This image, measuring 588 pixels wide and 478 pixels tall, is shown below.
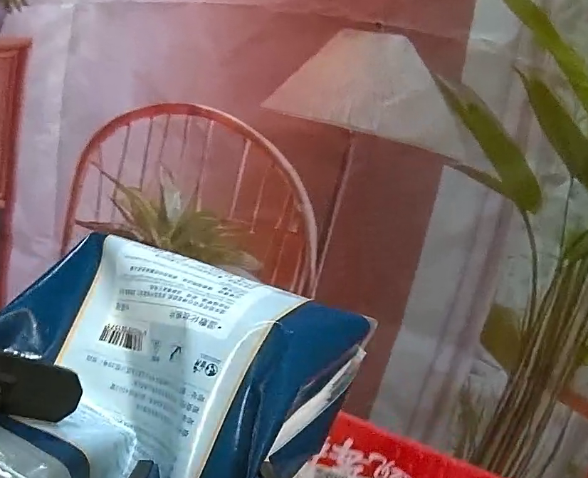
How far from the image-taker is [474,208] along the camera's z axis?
0.58 meters

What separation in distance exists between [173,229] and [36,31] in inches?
17.85

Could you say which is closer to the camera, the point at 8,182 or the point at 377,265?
the point at 377,265

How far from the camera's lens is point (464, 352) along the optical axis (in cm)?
59.9

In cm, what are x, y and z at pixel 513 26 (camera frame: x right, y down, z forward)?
(25.7, -25.3, 54.5)

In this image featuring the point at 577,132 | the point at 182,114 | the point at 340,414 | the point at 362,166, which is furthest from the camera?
the point at 182,114

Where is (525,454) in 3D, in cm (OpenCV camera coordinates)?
(29.3, 24.4, 56.8)

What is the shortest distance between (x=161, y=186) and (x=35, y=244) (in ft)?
0.96

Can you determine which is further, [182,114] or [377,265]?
[182,114]

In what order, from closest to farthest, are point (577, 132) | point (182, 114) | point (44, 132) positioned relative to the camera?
point (577, 132) < point (182, 114) < point (44, 132)

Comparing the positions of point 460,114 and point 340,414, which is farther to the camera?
point 460,114

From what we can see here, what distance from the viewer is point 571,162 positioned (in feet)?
1.76

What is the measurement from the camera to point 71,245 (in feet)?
2.69

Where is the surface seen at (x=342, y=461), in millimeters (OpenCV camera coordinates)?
(38, 156, 356)

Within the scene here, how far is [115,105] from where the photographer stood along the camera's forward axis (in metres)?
0.76

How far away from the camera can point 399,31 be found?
59.6 centimetres

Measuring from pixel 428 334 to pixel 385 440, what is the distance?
28.9 centimetres

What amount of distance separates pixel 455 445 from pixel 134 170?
580 mm

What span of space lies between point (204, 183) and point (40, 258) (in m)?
0.36

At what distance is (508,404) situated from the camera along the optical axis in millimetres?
578

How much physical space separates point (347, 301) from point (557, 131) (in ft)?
1.08

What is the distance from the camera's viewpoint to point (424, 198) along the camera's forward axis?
60.6cm

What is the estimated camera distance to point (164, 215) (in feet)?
2.44
